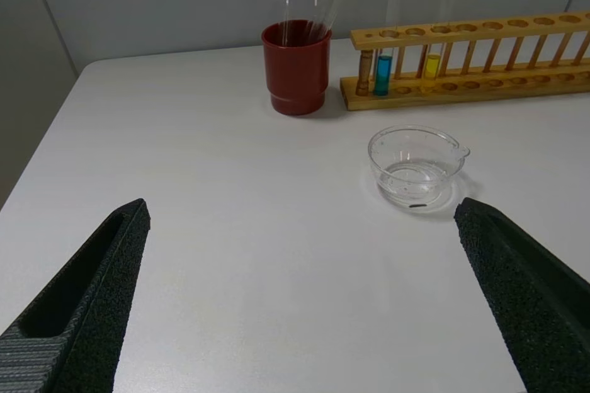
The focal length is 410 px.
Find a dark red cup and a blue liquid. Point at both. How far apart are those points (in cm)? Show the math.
Dark red cup: at (298, 63), depth ~ 45.7 cm
Blue liquid: at (385, 60), depth ~ 47.4 cm
Gap across the image ~ 10.4 cm
Depth gap = 47.4 - 45.7 = 1.7 cm
Straight-line distance = sqrt(gap across the image**2 + depth gap**2) = sqrt(10.4**2 + 1.7**2) = 10.5 cm
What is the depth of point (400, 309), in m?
0.312
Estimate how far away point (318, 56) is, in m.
0.451
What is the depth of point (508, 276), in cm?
9.7
